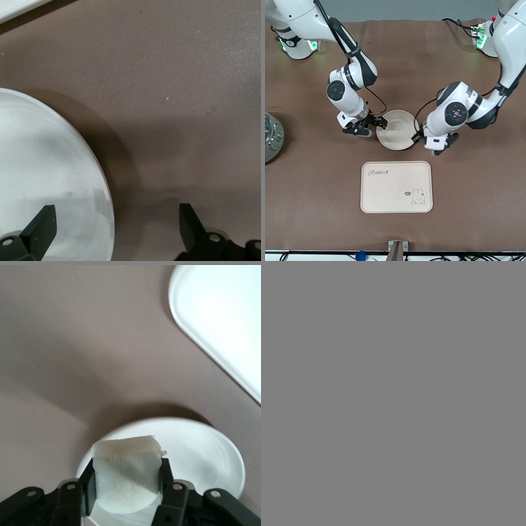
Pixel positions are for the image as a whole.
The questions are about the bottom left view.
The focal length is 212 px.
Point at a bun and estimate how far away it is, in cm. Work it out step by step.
Location: (128, 474)
Edge pixels: (127, 438), (134, 512)
Size in pixels = √((134 - 127)² + (512 - 438)²) = 74 px
True size ≈ 4.9 cm
Depth = focal length · true size / size in pixels = 212 · 4.9 / 74 = 14.0 cm
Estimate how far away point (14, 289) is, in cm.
17.6
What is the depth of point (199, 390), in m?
0.23
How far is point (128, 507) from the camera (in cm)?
13.9
